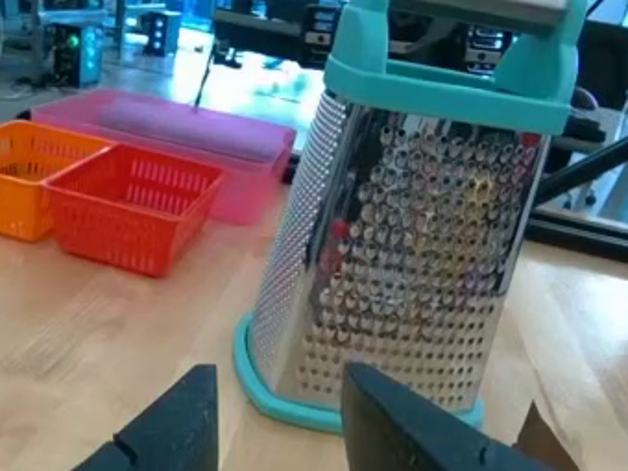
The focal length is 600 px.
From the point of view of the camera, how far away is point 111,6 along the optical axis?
3.792m

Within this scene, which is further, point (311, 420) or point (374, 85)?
point (311, 420)

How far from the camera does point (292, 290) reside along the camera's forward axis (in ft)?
1.072

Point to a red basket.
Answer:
[139,200]

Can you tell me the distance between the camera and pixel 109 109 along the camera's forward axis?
2.494 ft

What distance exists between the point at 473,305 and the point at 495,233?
0.140ft

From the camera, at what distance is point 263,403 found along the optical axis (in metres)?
0.331

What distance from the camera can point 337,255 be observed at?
1.031 ft

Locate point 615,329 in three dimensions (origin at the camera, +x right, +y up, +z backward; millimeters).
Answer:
(248, -80, -534)

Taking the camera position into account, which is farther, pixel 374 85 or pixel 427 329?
pixel 427 329

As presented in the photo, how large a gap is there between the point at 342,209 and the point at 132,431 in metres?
0.239

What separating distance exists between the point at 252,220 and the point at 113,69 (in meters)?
3.563

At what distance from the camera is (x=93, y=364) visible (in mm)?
333

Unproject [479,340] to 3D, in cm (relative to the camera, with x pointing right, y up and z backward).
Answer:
(9.3, -6.1, -35.8)

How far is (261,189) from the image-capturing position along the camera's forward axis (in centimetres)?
58.7

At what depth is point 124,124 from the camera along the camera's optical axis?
763mm

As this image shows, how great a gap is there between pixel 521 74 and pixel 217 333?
23.3cm

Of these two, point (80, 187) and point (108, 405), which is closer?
point (108, 405)
